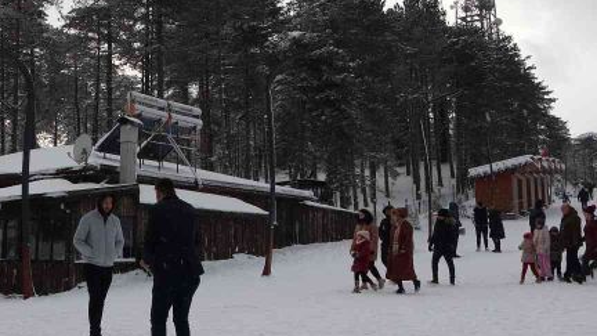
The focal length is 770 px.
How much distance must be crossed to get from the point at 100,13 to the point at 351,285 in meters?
25.4

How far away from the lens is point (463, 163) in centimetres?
5936

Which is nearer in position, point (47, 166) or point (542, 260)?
point (542, 260)

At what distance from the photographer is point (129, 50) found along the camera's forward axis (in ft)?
131

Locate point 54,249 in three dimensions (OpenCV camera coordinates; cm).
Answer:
(-695, 235, 2160)

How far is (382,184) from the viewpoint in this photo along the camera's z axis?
211 ft

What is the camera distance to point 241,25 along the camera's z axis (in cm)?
4261

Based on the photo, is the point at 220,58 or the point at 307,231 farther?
the point at 220,58

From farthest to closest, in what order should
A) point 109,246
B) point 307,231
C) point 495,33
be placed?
point 495,33 → point 307,231 → point 109,246

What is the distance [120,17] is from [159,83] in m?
4.24

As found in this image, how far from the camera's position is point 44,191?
68.5 feet

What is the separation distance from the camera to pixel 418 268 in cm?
2320

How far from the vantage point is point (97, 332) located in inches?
369

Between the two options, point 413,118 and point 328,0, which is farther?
point 413,118

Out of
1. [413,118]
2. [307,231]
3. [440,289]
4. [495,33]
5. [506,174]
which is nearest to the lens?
[440,289]

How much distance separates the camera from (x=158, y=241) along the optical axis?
684cm

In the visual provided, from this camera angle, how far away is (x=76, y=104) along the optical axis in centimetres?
5096

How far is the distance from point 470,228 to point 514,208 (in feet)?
16.0

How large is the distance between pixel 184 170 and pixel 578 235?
16.7 m

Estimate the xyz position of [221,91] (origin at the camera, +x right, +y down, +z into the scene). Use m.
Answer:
(-4.95, -4.91, 49.62)

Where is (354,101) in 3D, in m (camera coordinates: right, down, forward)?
(2.87, -3.45, 40.49)

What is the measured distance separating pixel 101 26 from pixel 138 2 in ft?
10.3

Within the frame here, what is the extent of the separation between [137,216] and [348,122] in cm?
1859
